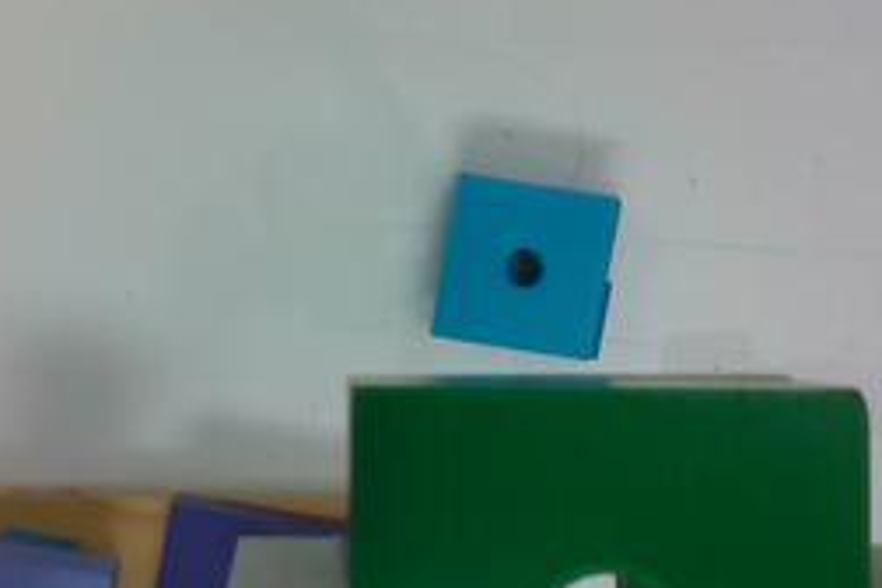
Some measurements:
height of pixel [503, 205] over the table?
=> 1.0 in
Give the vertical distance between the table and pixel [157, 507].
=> 0.8 in
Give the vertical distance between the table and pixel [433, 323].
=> 0.9 in
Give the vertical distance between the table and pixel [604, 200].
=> 1.0 in
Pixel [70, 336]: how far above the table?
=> 0.0 in
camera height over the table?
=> 18.7 in
